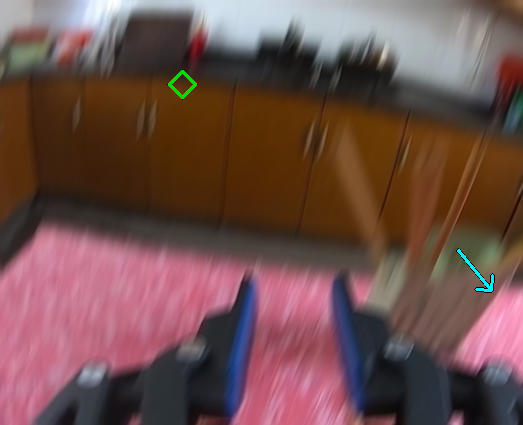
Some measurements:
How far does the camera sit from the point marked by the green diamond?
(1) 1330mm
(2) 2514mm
(1)
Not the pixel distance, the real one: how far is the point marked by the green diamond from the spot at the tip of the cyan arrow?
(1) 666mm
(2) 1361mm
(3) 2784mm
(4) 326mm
(2)
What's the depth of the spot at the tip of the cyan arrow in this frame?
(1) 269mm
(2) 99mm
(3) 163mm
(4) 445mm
(1)
